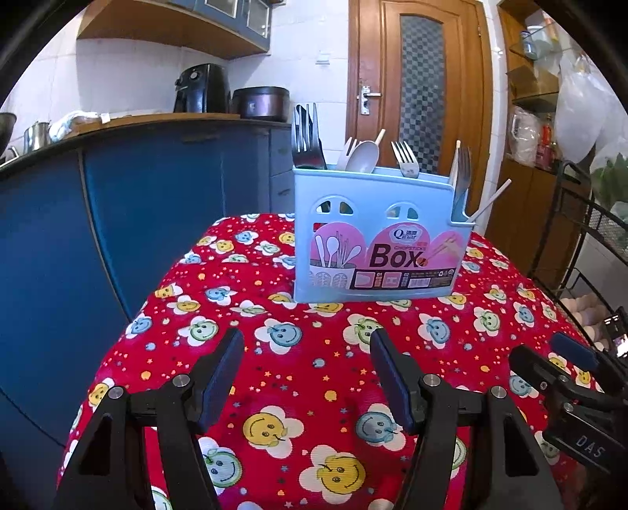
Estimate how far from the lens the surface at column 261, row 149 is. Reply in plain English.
Along the camera's viewing axis, the surface at column 261, row 149 is 36.6 inches out.
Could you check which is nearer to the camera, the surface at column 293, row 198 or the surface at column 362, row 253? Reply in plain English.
From the camera's viewpoint, the closer of the surface at column 293, row 198 and the surface at column 362, row 253 is the surface at column 362, row 253.
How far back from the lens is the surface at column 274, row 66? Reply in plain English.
The surface at column 274, row 66 has a depth from the camera of 42.7 inches.
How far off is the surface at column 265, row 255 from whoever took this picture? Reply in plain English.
The distance between the lens and the surface at column 265, row 255 is 13.6 inches.
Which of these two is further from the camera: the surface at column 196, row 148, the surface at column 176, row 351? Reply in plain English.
Of the surface at column 196, row 148 and the surface at column 176, row 351, the one sitting further away is the surface at column 196, row 148.
